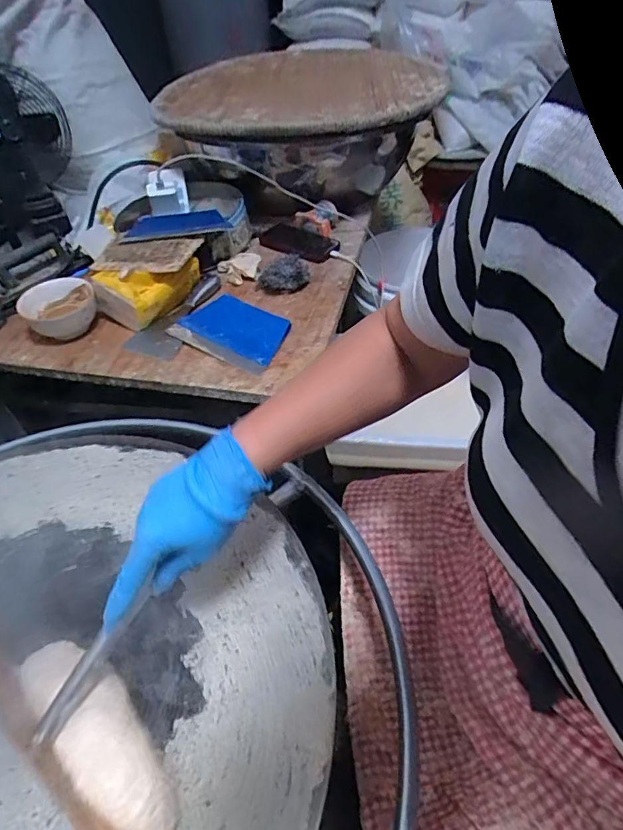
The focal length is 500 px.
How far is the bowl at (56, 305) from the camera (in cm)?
84.2
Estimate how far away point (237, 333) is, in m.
0.805
